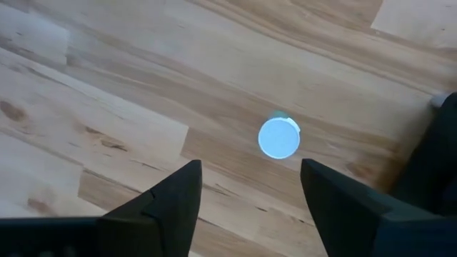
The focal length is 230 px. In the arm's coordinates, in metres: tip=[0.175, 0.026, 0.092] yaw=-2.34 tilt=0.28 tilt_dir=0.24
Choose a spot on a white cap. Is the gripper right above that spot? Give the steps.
White cap: pixel (280, 130)
Spot straight below the gripper: (265, 143)
Gap right in the image ≈ 0.009 m
Gap up in the image ≈ 0.009 m
Image right, in the arm's axes = (cos(yaw), sin(yaw)) = (cos(-2.34), sin(-2.34)) = (-0.696, -0.718)
Image up, in the arm's axes = (-sin(yaw), cos(yaw)) = (0.718, -0.696)
Move = gap right × image right + gap up × image up = 0.009 × (-0.696, -0.718) + 0.009 × (0.718, -0.696) = (0.000, -0.013) m
Goal = tip + move = (0.175, 0.026) + (0.000, -0.013) = (0.175, 0.013) m
Length of the move = √(0.000² + (-0.013)²) = 0.013 m
Lined up (within 0.02 m)? 0.013 < 0.02, so yes
